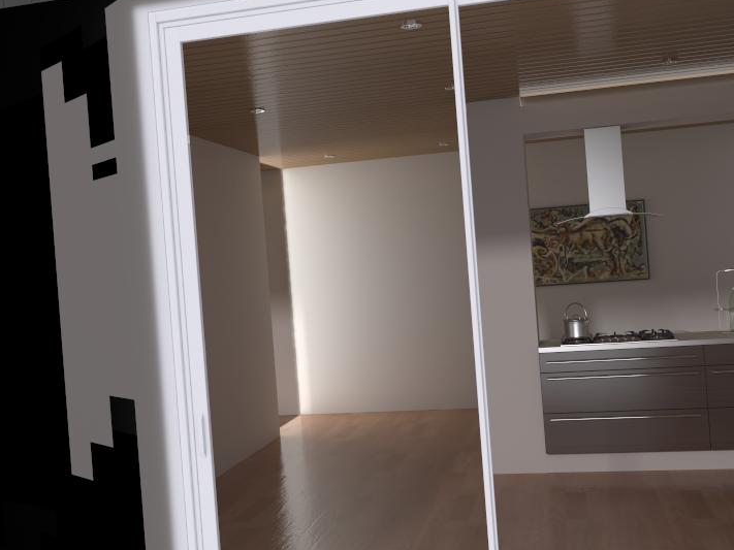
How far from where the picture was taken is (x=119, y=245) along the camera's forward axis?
350 cm

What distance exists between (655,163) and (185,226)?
6802 millimetres

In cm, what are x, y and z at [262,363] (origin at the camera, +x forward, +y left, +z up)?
(846, 97, -82)

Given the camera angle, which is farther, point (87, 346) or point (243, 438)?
point (243, 438)

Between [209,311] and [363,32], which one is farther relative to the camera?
[209,311]

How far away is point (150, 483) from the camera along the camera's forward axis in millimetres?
3498

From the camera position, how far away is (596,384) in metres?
6.43

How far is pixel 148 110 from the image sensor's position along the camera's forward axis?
3.46 metres

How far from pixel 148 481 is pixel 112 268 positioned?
83 centimetres

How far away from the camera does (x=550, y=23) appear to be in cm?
452

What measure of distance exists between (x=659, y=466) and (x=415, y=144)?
3.86 m

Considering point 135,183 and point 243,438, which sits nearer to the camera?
point 135,183

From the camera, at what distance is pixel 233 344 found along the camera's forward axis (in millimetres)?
7759

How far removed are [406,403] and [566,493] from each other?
389 centimetres

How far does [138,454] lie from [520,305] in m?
3.70

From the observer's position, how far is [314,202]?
9.94 m

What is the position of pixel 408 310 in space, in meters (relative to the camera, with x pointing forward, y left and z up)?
(9.75, -0.44, -0.37)

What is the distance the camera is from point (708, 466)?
637 cm

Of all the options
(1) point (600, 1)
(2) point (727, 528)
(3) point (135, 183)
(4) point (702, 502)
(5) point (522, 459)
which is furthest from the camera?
(5) point (522, 459)

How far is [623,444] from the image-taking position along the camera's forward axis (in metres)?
6.41

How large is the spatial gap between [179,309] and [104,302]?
0.99 feet

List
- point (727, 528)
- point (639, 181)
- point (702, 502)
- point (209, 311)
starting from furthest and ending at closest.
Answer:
point (639, 181), point (209, 311), point (702, 502), point (727, 528)

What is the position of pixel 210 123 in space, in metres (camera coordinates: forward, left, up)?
(6.66, 1.15, 1.11)
